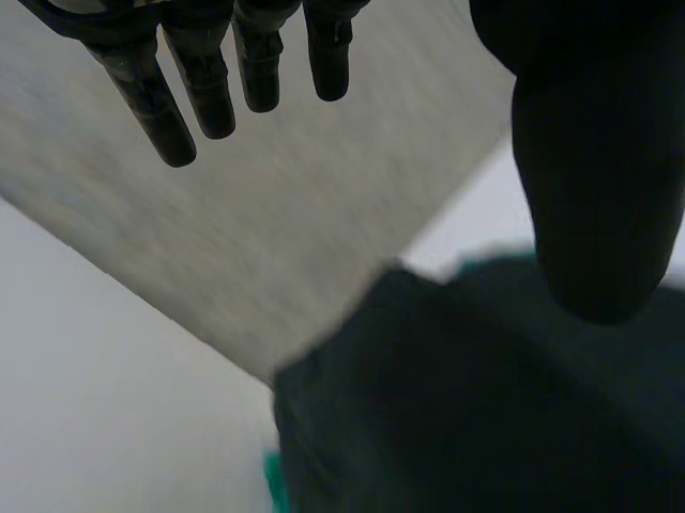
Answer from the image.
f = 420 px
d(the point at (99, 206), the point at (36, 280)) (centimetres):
13
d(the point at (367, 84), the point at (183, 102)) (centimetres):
23
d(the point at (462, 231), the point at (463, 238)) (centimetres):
2
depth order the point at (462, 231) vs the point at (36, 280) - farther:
point at (462, 231)
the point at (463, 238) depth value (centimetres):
54
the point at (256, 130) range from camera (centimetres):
53
